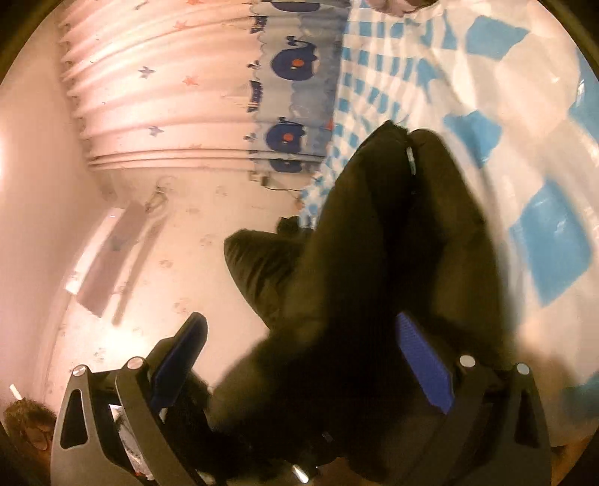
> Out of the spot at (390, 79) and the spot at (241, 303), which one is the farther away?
The spot at (241, 303).
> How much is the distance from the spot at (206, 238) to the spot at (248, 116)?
0.91m.
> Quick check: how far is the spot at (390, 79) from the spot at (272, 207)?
1.34m.
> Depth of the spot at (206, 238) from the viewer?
1.58m.
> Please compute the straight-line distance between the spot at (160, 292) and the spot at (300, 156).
1.22m.
